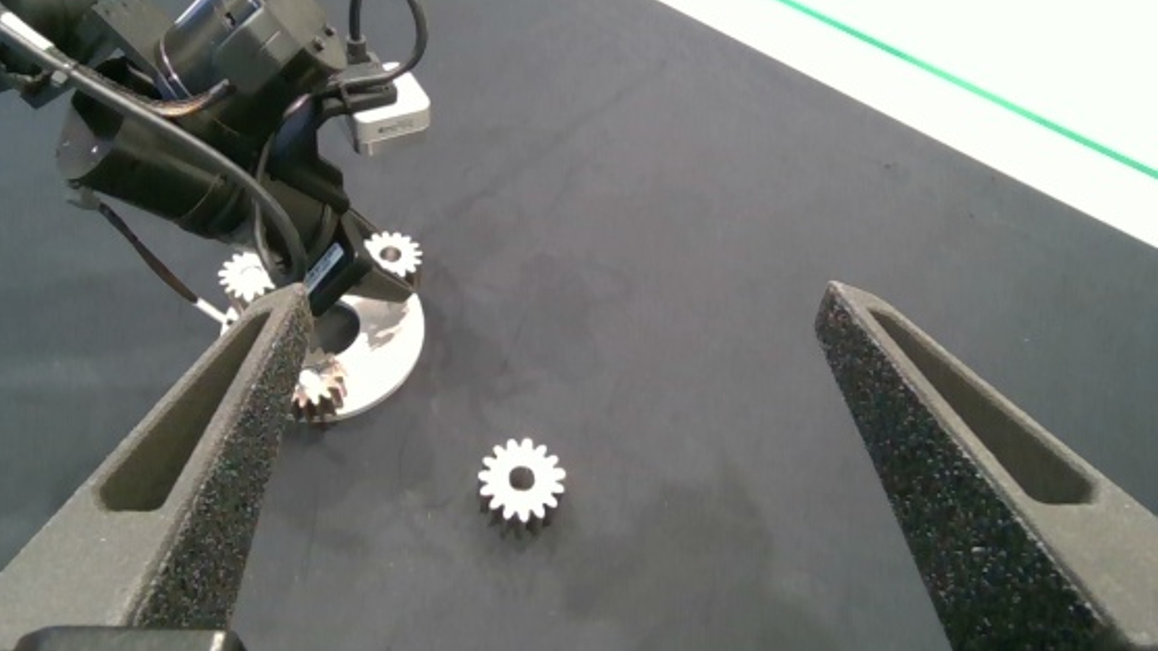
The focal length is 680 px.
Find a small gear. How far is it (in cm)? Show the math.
Position in the image: (522, 477)
Edges: (521, 441), (521, 529)
Size in pixels = 529 - 441 = 88 px
Actual size ~ 5.1 cm
Depth = focal length * actual size / size in pixels = 680 * 5.1 / 88 = 39.4 cm
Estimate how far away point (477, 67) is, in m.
0.646
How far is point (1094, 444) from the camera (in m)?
0.459
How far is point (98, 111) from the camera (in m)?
0.288
